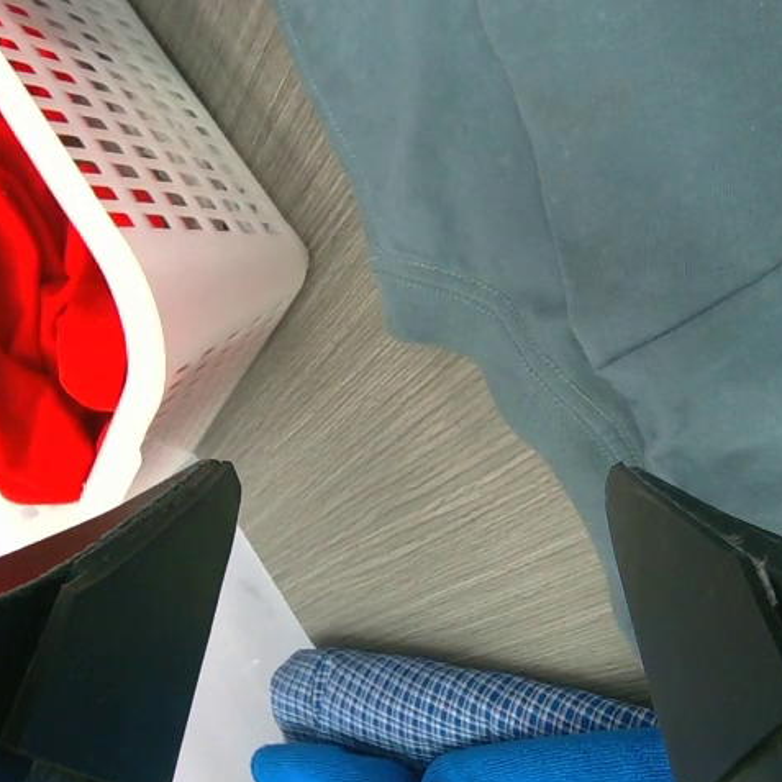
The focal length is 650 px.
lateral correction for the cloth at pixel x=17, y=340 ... Left
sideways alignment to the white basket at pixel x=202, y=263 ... 7.4 centimeters to the left
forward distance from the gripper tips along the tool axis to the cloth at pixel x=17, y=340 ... 10.0 centimeters
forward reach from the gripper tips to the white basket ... 9.1 centimeters
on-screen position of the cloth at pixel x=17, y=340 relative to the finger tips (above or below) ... Above
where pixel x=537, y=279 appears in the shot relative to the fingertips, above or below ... Above
